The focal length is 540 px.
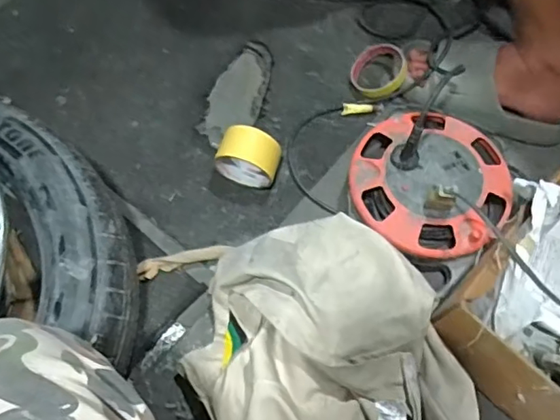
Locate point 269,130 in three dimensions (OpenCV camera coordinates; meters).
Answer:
(-0.016, -0.121, 0.817)

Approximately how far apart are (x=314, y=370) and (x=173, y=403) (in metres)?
0.190

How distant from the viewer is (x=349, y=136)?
0.832 meters

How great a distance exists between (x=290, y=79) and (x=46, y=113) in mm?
373

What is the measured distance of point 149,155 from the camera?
78.4 centimetres

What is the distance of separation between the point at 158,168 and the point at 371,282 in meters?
0.347

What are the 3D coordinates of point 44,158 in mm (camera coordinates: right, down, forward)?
(-262, -58, 589)

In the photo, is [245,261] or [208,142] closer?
[245,261]

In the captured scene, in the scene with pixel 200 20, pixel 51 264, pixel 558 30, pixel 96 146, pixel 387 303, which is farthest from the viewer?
pixel 200 20

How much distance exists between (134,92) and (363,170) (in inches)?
15.03

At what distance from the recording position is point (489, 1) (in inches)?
36.16

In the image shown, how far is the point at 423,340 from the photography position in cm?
60.8

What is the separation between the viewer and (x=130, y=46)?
34.04 inches

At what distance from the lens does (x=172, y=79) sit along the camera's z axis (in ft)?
2.756

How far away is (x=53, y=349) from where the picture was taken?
280mm

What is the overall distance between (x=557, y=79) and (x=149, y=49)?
0.597 meters

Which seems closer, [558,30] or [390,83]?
[558,30]

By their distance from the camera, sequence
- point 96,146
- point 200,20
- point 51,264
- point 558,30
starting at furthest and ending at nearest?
point 200,20 > point 96,146 > point 558,30 > point 51,264

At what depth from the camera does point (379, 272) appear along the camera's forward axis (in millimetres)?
633

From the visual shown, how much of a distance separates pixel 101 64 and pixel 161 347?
0.458 meters

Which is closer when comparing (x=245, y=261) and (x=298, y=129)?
(x=245, y=261)

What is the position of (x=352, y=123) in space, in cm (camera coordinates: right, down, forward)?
(11.1, -13.3, 83.9)

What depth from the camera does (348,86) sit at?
2.785 feet
